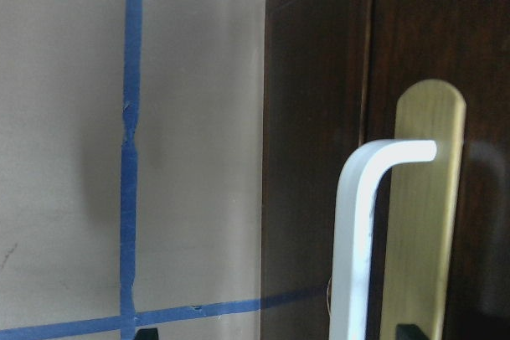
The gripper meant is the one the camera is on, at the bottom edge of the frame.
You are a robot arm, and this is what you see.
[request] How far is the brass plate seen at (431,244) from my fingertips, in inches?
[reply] 2.8in.
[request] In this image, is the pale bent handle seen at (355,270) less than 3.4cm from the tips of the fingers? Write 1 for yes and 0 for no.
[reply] 0
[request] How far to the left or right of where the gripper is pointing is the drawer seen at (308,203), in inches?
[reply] Right: 1.0in.
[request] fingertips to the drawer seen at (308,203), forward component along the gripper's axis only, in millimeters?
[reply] 74mm.
